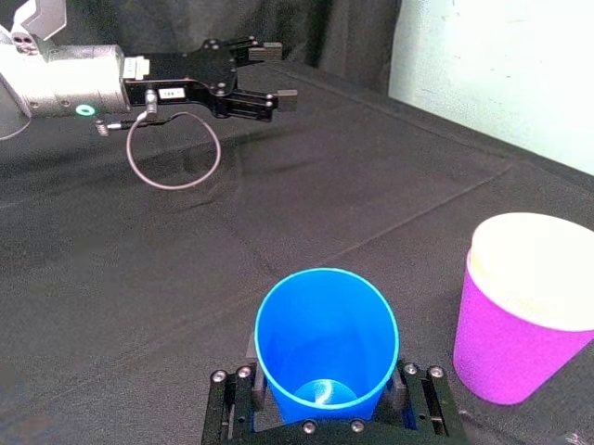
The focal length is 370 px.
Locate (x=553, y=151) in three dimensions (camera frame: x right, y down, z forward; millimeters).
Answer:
(452, -137, 646)

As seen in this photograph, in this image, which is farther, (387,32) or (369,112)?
(387,32)

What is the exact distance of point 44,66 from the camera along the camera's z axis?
28.4 cm

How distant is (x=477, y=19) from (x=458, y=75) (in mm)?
107

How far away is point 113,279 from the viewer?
29.5cm

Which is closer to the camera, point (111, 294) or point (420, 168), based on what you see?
point (111, 294)

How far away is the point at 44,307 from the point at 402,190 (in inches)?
13.06

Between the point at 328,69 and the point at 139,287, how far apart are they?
2.341 ft

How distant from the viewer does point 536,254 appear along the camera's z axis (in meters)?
0.16

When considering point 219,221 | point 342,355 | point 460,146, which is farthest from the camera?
point 460,146

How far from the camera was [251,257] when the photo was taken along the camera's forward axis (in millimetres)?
308

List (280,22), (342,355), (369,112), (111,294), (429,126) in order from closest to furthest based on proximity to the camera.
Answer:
(342,355), (111,294), (429,126), (369,112), (280,22)

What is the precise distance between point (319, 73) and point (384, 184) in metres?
0.41

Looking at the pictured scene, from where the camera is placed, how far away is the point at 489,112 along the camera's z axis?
72.9 cm

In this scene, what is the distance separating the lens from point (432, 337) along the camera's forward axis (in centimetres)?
23.9

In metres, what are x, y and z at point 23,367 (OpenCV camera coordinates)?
(-0.180, 0.091, 0.236)

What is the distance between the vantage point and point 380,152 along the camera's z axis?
0.44 meters

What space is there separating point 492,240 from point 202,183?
31.2 centimetres

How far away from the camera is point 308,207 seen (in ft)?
1.18

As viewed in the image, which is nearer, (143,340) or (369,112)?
(143,340)

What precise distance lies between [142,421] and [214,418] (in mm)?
95

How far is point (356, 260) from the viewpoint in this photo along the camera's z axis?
298mm

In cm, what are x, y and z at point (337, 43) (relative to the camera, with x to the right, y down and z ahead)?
(8.2, -41.2, 80.7)
